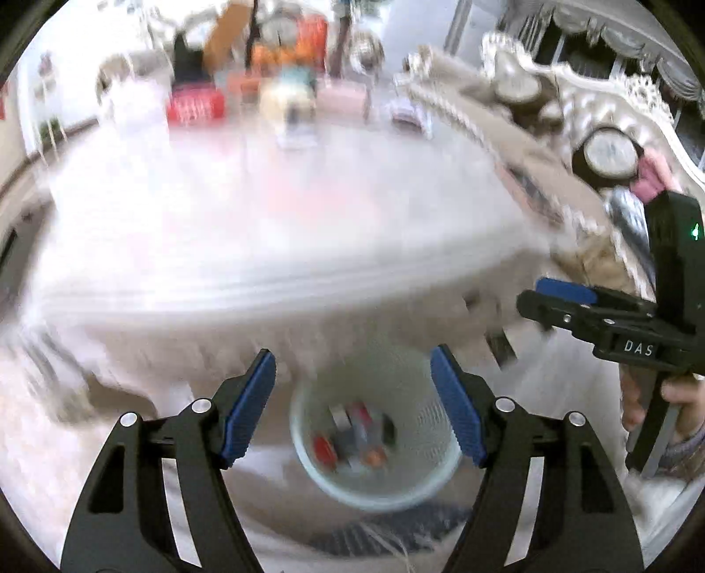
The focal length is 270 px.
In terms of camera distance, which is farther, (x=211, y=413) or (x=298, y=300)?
(x=298, y=300)

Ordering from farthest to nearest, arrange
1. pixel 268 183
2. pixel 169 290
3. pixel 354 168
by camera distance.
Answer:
pixel 354 168 → pixel 268 183 → pixel 169 290

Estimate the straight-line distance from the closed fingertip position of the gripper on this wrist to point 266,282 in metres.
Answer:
0.060

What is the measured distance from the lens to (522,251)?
24.1 cm

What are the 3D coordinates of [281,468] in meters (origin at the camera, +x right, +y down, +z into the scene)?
(-0.146, 0.376, 0.453)

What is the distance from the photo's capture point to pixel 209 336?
13.5cm

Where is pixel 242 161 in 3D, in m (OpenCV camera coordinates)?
(-0.101, -0.114, 0.216)

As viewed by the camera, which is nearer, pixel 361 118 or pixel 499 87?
pixel 361 118

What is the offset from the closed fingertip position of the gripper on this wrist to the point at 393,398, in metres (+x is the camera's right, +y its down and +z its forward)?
(0.084, 0.192, 0.377)

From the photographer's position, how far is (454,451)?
1.055 ft

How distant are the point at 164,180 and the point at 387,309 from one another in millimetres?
216

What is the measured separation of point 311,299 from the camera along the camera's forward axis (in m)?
0.150

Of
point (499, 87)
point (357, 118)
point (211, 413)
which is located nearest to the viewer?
point (211, 413)

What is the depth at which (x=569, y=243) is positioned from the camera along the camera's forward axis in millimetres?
282

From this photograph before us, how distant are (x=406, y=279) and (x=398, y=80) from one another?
1588 millimetres

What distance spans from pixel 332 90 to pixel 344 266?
0.298 m

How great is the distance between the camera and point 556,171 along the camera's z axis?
28.08 inches

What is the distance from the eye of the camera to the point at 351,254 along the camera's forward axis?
6.47 inches

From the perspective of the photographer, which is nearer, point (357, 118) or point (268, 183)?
point (268, 183)

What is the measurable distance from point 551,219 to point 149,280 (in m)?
0.414

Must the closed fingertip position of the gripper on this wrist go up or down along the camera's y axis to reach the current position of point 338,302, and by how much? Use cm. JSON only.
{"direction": "up", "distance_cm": 2.5}

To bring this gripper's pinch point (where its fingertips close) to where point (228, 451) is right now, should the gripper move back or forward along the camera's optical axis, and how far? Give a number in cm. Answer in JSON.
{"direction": "back", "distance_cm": 7.2}

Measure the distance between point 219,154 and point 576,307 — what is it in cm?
31.6

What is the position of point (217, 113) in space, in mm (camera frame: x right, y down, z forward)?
(-174, -223, 266)

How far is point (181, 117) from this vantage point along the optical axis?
261 mm

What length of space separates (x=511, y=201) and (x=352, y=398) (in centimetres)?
48.0

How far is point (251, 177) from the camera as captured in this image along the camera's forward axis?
0.201 metres
